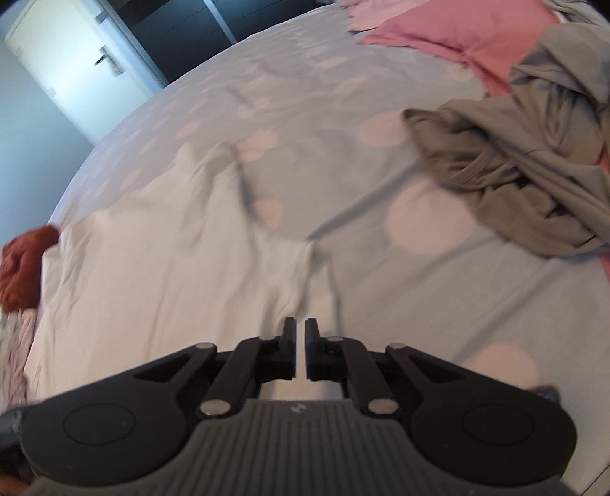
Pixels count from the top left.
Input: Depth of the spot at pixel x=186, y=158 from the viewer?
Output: 39.8 centimeters
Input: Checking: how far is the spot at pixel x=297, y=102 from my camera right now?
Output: 40.9 centimeters
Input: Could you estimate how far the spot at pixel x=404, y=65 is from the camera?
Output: 36.0 centimeters
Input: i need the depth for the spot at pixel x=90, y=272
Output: 39.3 centimeters
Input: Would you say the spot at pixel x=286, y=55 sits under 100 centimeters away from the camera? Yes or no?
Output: yes
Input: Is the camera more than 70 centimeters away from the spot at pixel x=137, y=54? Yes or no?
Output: yes
